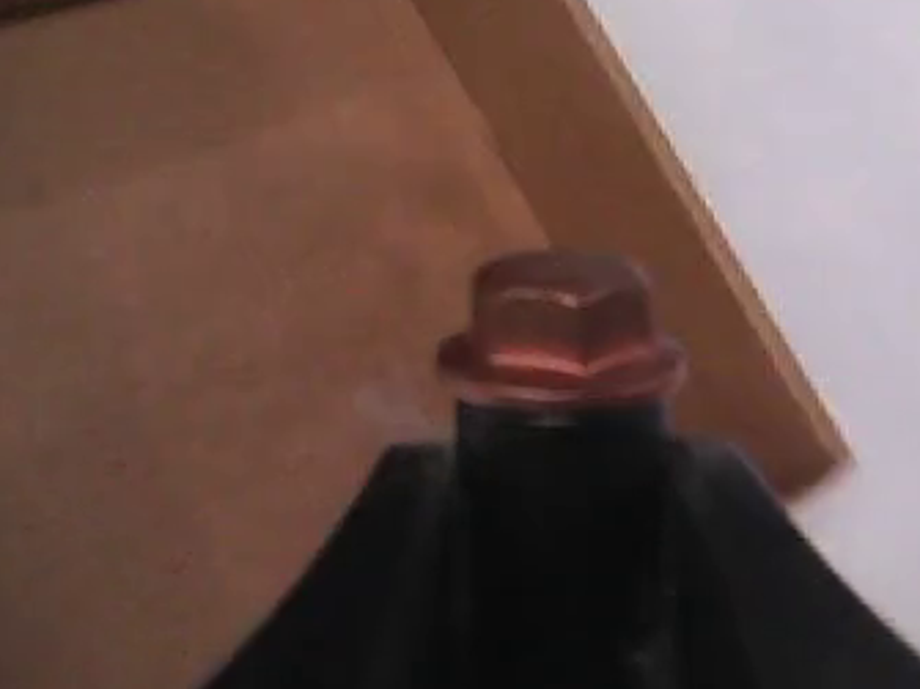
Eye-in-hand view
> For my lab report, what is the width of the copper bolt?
The copper bolt is approximately 1.6cm in width.
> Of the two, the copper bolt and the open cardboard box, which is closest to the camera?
Looking at the copper bolt and the open cardboard box, the camera sits closer to the copper bolt.
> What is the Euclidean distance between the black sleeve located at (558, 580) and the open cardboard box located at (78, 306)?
The black sleeve and the open cardboard box are 13.6cm apart.
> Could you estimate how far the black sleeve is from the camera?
The black sleeve lies at roughly 10.3cm from the camera.
